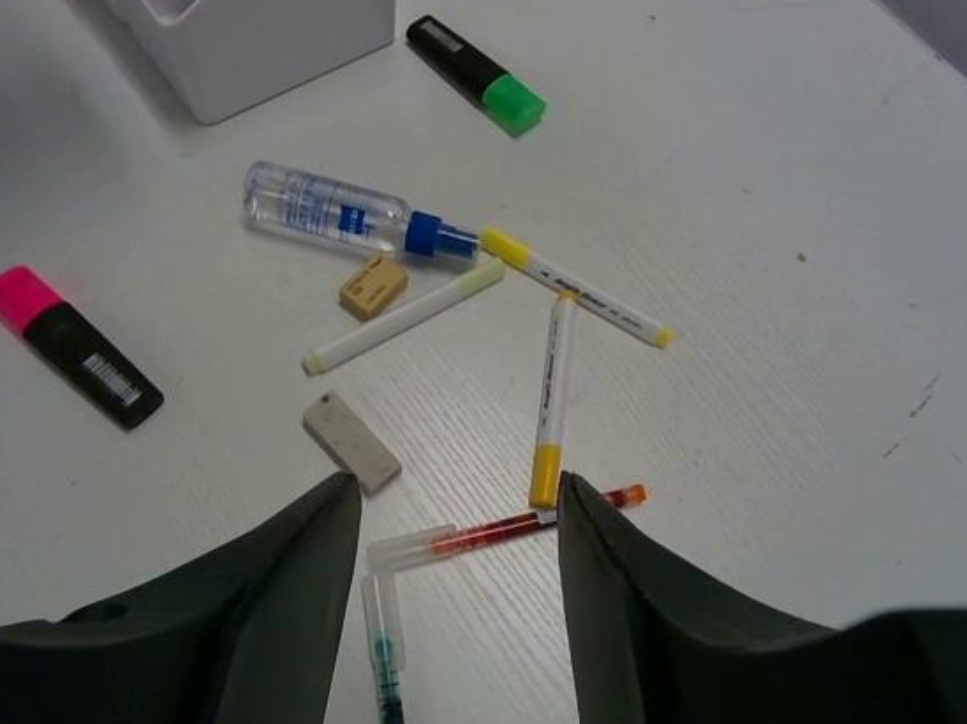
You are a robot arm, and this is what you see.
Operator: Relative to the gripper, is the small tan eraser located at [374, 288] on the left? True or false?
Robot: true
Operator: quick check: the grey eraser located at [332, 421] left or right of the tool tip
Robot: With respect to the fingers, the grey eraser located at [332, 421] is located on the left.
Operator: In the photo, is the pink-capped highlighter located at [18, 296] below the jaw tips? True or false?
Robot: False.
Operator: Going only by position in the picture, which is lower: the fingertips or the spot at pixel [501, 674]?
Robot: The spot at pixel [501, 674] is lower in the picture.
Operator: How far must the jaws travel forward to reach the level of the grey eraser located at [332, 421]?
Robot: Projected onto the approach axis, the distance from the fingertips to the grey eraser located at [332, 421] comes to 13.2 cm.
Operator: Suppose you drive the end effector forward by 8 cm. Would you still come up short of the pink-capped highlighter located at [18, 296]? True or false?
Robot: true
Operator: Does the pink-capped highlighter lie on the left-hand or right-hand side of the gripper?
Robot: For alignment with the pink-capped highlighter, the direction of travel is left.
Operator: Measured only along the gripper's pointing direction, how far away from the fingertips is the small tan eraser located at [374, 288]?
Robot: Along where the gripper points, the separation between its tips and the small tan eraser located at [374, 288] is 20.5 cm.
